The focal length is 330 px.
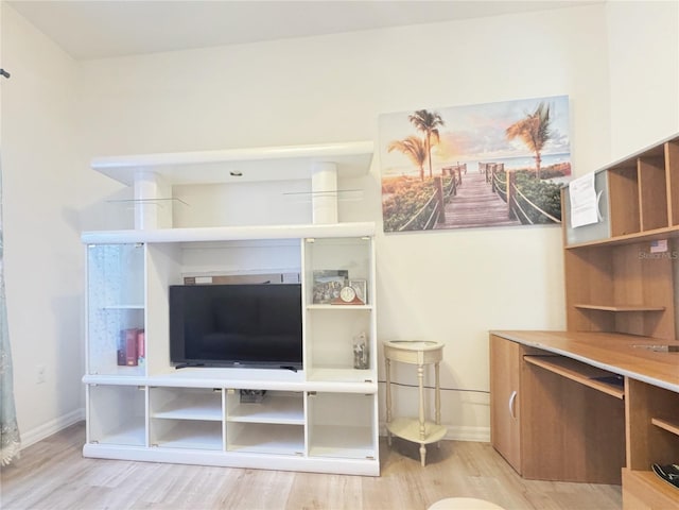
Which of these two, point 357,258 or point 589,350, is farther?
point 357,258

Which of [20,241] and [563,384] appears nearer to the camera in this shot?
[563,384]

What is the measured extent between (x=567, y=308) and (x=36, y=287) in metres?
3.76

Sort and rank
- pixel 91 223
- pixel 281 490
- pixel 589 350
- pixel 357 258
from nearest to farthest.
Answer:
1. pixel 589 350
2. pixel 281 490
3. pixel 357 258
4. pixel 91 223

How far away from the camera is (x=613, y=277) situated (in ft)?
7.04

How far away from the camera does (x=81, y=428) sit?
2.62 m

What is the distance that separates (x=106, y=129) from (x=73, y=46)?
0.66 metres

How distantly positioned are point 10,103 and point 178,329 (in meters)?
1.97

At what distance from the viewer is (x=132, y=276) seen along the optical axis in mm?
2406

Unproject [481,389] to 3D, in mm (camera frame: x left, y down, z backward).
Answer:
(-1028, 974, -2426)

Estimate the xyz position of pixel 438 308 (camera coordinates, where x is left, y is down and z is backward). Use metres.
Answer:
(-0.73, 0.40, -2.47)

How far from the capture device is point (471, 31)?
8.18 ft

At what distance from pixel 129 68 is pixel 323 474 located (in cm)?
343

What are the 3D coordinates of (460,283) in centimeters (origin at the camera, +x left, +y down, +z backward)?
(-89, 21, -246)

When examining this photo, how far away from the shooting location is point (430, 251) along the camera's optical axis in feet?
8.16

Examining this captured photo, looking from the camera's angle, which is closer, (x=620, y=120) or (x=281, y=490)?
(x=281, y=490)

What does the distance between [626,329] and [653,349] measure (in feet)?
1.82

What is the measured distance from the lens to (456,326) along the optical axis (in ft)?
8.05

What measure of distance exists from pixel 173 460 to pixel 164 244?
1.42 metres

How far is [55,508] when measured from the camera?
1.70 metres

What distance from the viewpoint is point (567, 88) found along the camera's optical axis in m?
2.40

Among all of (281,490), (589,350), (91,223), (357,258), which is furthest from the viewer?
(91,223)

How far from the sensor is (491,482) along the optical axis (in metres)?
1.87
